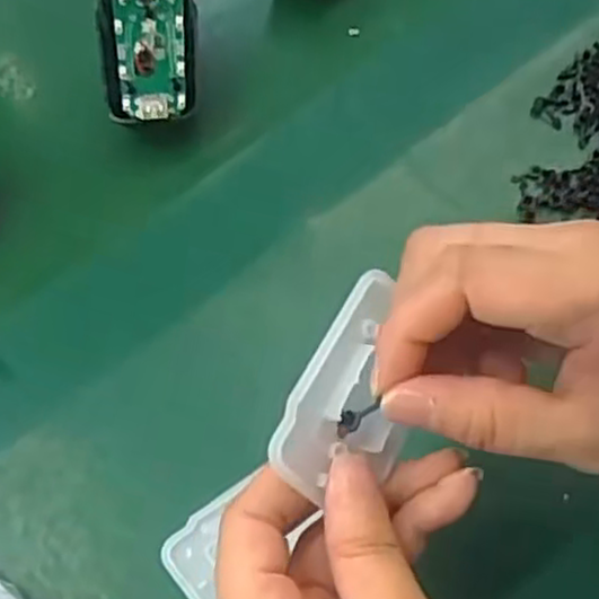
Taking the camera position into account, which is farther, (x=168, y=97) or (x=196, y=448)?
(x=168, y=97)

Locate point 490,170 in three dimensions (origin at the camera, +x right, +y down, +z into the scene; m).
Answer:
(0.089, -0.059, 0.392)

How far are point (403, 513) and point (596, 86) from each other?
0.851ft

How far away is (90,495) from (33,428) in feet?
0.128

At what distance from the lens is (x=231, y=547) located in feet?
0.690

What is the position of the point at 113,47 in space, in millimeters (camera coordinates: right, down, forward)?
(-85, -113, 395)

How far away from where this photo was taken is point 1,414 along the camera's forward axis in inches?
13.20

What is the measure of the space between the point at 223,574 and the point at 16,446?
154 millimetres

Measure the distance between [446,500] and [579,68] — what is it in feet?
0.859

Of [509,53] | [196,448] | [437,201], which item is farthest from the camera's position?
[509,53]

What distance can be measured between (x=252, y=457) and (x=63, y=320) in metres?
0.105

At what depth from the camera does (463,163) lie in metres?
0.395

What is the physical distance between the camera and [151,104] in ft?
1.287

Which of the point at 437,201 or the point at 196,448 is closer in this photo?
the point at 196,448

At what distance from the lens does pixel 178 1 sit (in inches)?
15.77

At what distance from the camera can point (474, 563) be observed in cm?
30.3

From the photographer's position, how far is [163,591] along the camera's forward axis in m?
0.300

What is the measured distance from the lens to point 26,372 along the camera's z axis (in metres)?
0.349

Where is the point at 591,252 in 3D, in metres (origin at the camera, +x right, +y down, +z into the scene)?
(0.077, -0.012, 0.219)

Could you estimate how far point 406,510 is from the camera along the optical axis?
238 mm

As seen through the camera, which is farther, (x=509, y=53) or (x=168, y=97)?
(x=509, y=53)

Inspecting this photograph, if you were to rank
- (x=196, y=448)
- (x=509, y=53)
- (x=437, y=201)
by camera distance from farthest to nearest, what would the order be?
(x=509, y=53) > (x=437, y=201) > (x=196, y=448)

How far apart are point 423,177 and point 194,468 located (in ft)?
0.560
